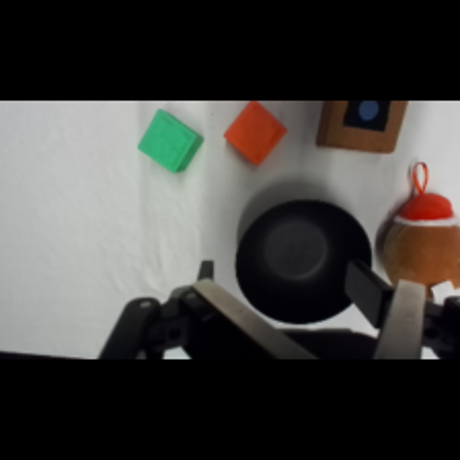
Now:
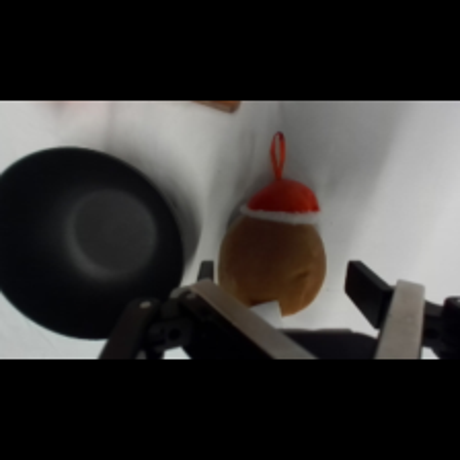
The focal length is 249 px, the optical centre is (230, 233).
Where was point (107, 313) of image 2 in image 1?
[303, 302]
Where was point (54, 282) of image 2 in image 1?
[263, 285]
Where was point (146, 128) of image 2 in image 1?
[318, 173]
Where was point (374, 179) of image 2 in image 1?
out of view
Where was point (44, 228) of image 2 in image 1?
[254, 250]
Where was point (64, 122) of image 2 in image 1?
[261, 178]
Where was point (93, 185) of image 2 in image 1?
[282, 217]
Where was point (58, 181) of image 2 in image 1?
[269, 218]
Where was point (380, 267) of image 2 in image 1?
out of view
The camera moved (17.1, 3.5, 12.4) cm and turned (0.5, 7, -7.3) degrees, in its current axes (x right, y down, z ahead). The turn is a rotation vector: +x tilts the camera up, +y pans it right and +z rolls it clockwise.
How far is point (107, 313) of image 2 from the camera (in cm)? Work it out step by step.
In image 1: (303, 302)
Lens distortion: small
Without the rotation = (303, 302) rotated by (-0.5, -7, 7.3) degrees = (262, 309)
Disparity in x = 262 − 107 = 155 px
Pixels from centre = 262 − 230 = 32 px
Depth = (focal length × move right − pixels from centre × move ahead) / disparity = (249 × 17.1 − 32 × 12.4) / 155 = (4257.9 − 396.8) / 155 = 3861.1 / 155 = 24.9 cm
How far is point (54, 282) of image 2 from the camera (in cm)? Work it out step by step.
In image 1: (263, 285)
Lens distortion: small
Without the rotation = (263, 285) rotated by (-0.5, -7, 7.3) degrees = (226, 289)
Disparity in x = 226 − 54 = 172 px
Pixels from centre = 226 − 230 = -4 px
Depth = (focal length × move right − pixels from centre × move ahead) / disparity = (249 × 17.1 − (-4) × 12.4) / 172 = (4257.9 − (-49.6)) / 172 = 4307.5 / 172 = 25.0 cm
